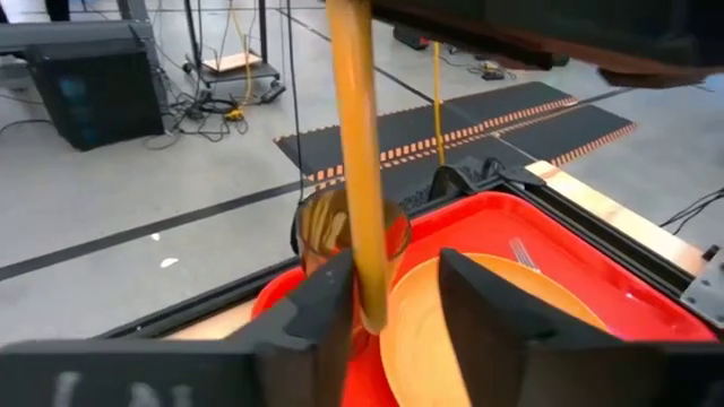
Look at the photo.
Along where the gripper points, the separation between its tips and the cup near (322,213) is 8 in.
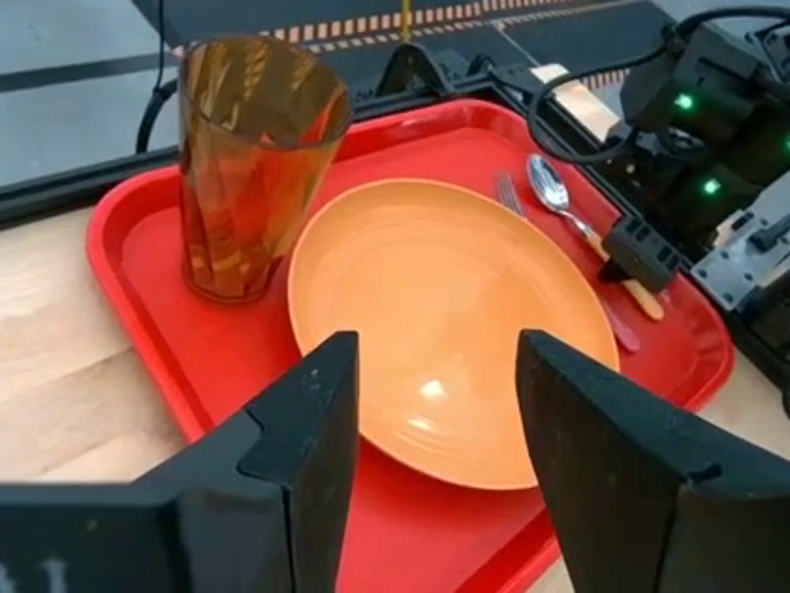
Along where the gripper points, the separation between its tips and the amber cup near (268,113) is 10 in.
